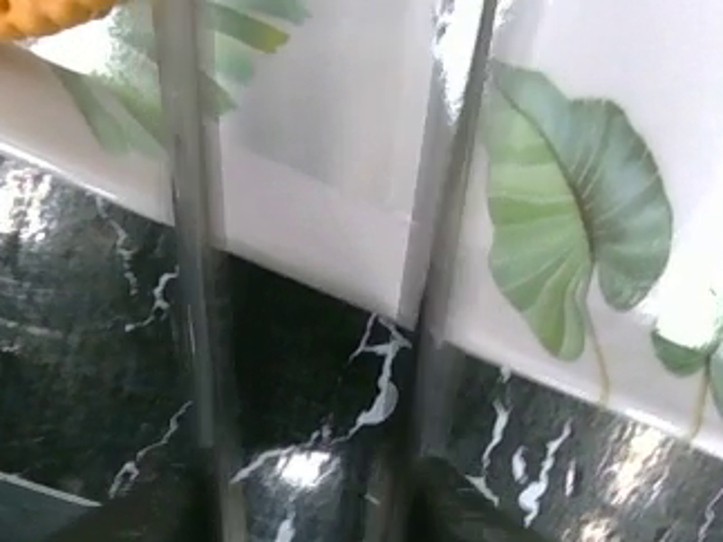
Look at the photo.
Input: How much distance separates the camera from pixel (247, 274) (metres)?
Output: Depth: 0.147 metres.
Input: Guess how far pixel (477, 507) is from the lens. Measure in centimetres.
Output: I'd estimate 11.0 centimetres.
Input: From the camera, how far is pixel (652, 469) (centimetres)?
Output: 16.4 centimetres or so.
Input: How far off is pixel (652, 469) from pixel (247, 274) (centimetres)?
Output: They're about 8.4 centimetres apart.
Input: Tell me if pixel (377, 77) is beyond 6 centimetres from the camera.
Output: yep
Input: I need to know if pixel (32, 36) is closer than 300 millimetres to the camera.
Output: yep
